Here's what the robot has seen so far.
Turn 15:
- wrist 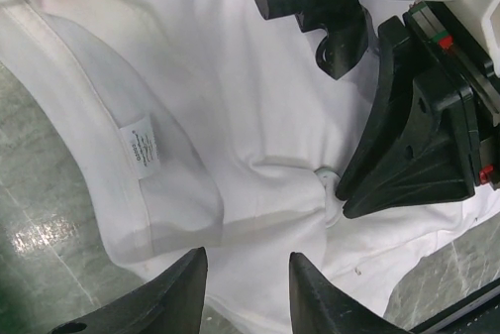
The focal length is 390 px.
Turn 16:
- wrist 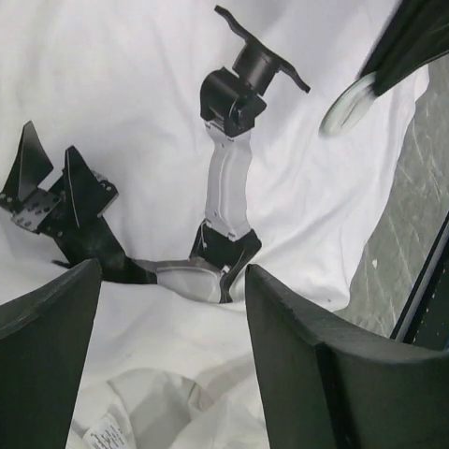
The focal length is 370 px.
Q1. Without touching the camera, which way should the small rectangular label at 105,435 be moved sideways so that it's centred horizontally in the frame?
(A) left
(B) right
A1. B

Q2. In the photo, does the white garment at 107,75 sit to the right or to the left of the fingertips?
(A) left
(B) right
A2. A

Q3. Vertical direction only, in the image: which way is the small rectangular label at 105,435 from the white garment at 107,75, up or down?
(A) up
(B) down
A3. B

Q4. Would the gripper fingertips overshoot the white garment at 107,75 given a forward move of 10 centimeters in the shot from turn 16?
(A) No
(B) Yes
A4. A

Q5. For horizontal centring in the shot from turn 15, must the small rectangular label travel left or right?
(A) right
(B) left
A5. A

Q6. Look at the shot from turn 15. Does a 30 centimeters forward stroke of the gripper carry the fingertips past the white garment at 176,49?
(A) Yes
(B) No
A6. A

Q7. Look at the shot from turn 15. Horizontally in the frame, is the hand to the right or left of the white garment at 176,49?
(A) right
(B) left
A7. A

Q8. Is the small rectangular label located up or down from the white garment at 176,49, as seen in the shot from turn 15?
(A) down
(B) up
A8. A

